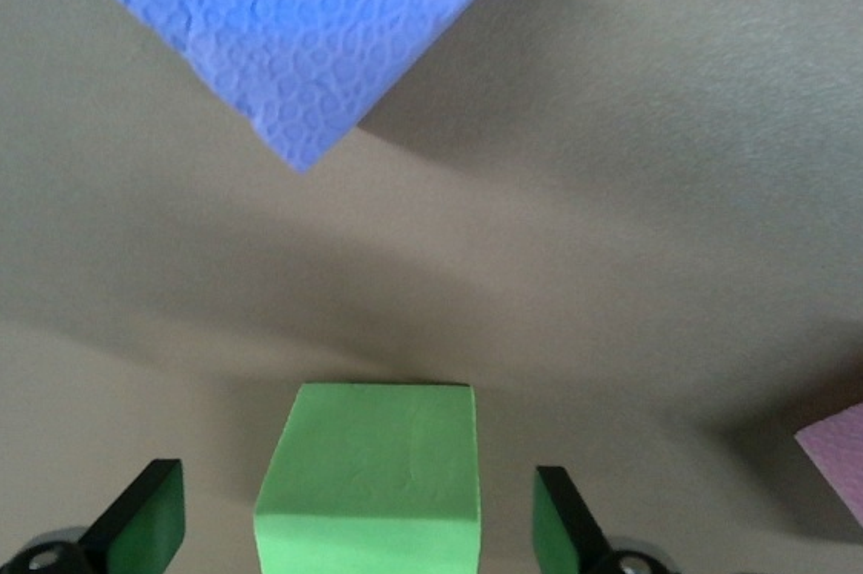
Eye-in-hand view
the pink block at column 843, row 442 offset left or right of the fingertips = Right: 15.1cm.
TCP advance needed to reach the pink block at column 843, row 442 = 2.2cm.
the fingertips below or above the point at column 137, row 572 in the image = Above.
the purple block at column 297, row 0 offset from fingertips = Left: 0.7cm, up: 11.4cm, back: 5.1cm.
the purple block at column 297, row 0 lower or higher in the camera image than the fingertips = Higher.
